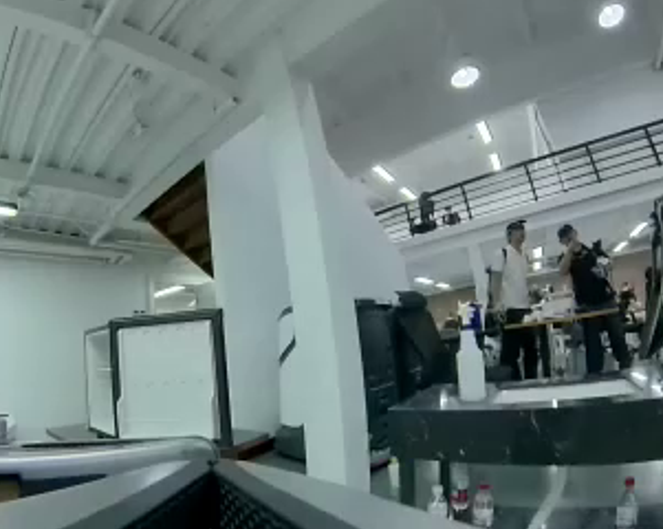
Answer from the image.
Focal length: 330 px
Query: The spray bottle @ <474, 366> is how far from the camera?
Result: 98.6 cm
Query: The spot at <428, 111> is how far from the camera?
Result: 700.1 cm
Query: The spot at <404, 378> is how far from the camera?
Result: 229.4 cm
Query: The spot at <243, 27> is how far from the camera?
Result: 171.1 cm
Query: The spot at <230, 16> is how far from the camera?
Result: 161.4 cm
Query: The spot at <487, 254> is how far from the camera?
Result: 628.0 cm
